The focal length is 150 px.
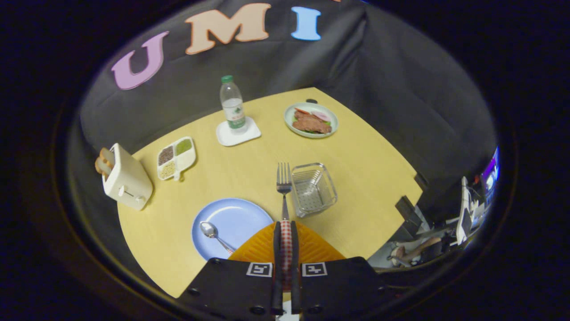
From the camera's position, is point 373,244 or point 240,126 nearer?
point 373,244

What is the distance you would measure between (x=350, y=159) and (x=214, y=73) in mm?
667

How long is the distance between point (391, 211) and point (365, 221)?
3.91 inches

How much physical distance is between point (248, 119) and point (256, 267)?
563 millimetres

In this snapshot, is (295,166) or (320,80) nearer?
(295,166)

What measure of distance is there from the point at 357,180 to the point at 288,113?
38.6 cm

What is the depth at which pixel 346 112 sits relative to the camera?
0.631m

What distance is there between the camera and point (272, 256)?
7.9cm

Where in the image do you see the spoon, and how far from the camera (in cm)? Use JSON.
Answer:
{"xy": [214, 234], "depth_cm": 27.4}

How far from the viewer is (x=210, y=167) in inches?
15.60

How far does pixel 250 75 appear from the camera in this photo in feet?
1.753

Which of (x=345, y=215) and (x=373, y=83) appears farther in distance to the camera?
(x=373, y=83)

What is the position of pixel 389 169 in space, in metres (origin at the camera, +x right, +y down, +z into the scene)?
(0.359, 0.010, 0.424)

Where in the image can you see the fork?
(283, 180)

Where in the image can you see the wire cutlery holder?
(313, 189)

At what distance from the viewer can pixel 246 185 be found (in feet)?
1.227

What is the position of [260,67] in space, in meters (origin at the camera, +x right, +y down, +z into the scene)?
(-0.127, -0.524, 0.520)

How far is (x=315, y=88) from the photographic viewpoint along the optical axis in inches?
30.42

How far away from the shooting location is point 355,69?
24.76 inches

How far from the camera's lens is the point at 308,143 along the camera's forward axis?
19.10 inches

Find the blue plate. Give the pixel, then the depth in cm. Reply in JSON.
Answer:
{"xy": [238, 218], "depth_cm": 30.8}
